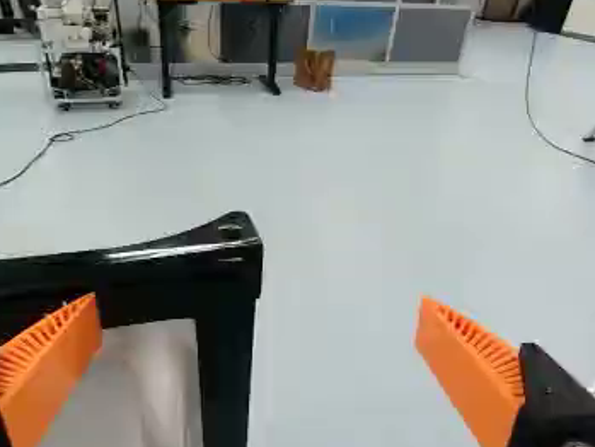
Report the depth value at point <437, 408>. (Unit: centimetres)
110.7 centimetres
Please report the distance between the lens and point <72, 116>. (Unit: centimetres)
260.6 centimetres
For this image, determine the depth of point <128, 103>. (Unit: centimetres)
292.5 centimetres
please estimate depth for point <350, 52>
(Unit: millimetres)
3968 millimetres
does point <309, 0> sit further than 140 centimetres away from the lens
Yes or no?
Yes
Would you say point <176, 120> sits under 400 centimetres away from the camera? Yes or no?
Yes
